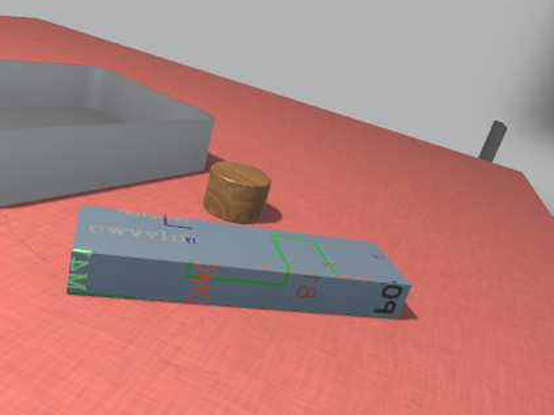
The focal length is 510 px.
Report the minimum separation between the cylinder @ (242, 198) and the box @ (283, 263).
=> approximately 4.9 cm
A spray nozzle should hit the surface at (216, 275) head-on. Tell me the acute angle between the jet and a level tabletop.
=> approximately 0°
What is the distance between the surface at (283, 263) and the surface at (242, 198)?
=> approximately 8.8 cm
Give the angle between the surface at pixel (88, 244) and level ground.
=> approximately 1°
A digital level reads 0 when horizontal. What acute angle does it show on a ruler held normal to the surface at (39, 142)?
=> approximately 0°
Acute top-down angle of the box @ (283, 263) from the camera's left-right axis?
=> approximately 15°
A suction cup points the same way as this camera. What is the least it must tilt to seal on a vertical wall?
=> approximately 21°
